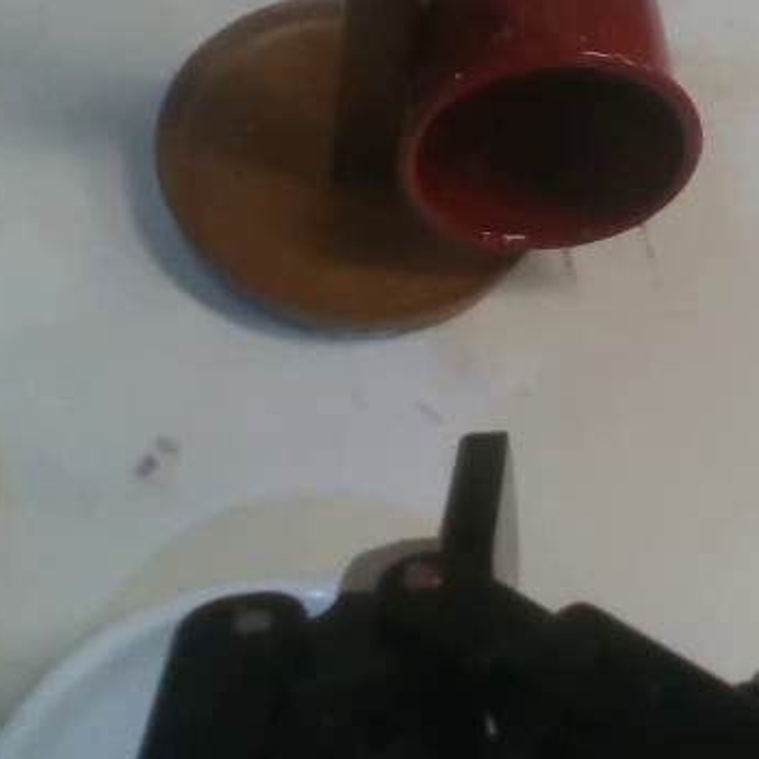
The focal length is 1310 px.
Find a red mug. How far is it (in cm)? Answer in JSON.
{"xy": [551, 126], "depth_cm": 48.0}
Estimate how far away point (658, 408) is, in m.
0.48
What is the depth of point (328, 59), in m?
0.51
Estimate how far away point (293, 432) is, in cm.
44.9
